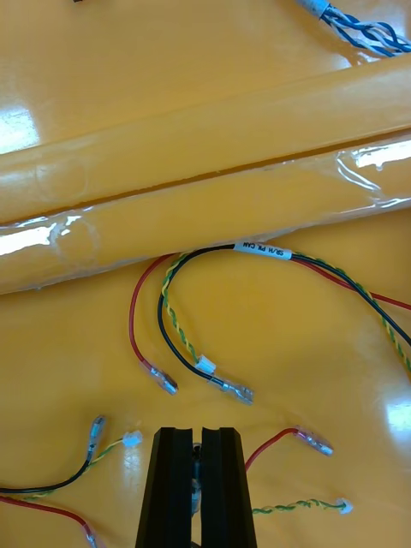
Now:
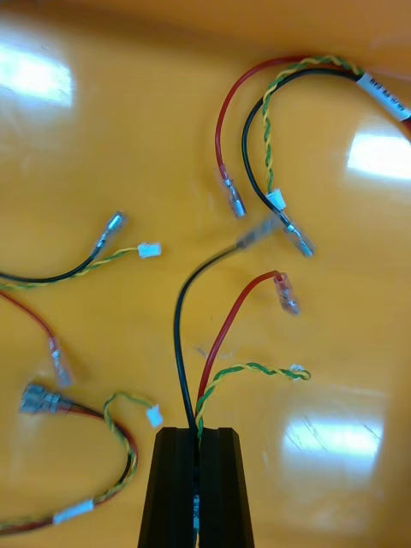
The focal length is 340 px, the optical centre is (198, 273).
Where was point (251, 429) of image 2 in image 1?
[284, 541]
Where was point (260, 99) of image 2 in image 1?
[161, 294]
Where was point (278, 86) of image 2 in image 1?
[170, 280]
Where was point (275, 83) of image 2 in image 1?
[167, 279]
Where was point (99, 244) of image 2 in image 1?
[89, 449]
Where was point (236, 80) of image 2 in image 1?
[137, 286]
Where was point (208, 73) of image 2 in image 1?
[112, 290]
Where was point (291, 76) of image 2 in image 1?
[177, 267]
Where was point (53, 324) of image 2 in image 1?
[81, 513]
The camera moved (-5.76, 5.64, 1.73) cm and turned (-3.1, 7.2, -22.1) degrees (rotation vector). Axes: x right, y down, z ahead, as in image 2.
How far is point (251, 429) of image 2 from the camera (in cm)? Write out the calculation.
In image 1: (284, 541)
Lens distortion: too large to triangulate
Depth by eye ≈ 16.7 cm
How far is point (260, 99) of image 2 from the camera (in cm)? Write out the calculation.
In image 1: (161, 294)
Lens distortion: small
Corrected for the turn = (161, 294) rotated by (3.1, -7.2, 22.1) degrees = (116, 252)
Parallax in y = 252 - 99 = 153 px
Pixels from centre = 252 - 273 = -21 px
Depth = (focal length * move down - pixels from centre * move ahead) / parallax = (340 * 5.64 - (-21) * 1.73) / 153 = (1917.6 - (-36.33)) / 153 = 1953.93 / 153 = 12.8 cm
